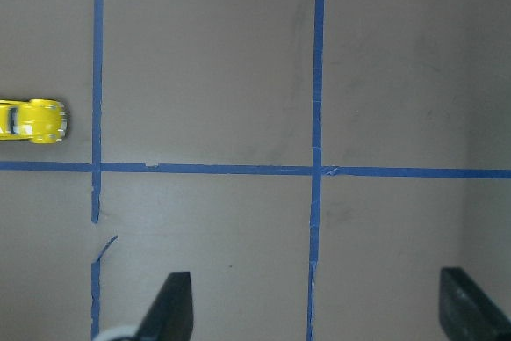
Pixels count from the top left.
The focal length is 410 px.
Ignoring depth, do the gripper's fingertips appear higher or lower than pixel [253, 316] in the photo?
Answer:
higher
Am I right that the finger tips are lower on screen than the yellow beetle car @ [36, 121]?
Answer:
yes
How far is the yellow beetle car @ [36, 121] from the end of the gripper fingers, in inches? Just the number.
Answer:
15.3
